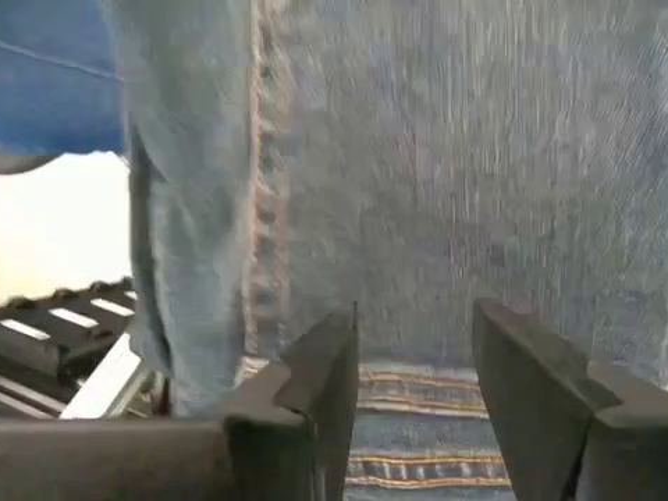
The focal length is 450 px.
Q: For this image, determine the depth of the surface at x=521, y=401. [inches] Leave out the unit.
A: 3.0
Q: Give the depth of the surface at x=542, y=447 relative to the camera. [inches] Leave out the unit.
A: 2.7
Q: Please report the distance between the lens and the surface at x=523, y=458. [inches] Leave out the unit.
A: 3.0
